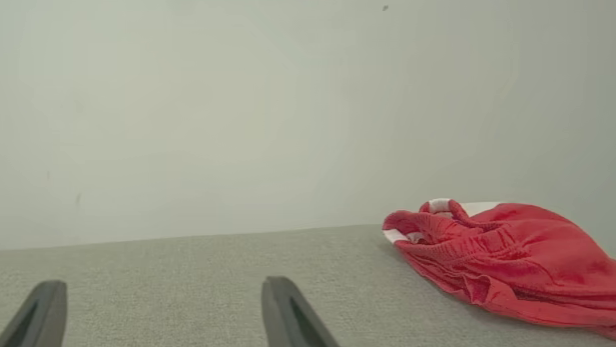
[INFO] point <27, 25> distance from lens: 21.4 inches
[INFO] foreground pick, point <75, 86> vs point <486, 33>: point <75, 86>
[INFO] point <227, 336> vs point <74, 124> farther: point <74, 124>
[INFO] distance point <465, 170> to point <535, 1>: 7.9 inches
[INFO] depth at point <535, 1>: 26.9 inches
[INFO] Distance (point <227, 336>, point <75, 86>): 16.1 inches
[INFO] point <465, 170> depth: 28.0 inches
